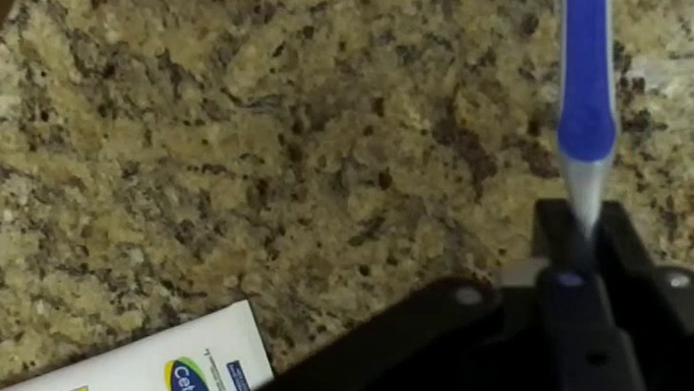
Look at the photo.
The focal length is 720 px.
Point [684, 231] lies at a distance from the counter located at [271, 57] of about 16.7 cm.
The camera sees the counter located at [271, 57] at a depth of 28.5 cm.
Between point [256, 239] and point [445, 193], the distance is 8.3 cm.
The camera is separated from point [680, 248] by 24.1 cm.
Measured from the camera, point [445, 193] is 27.0 cm away.
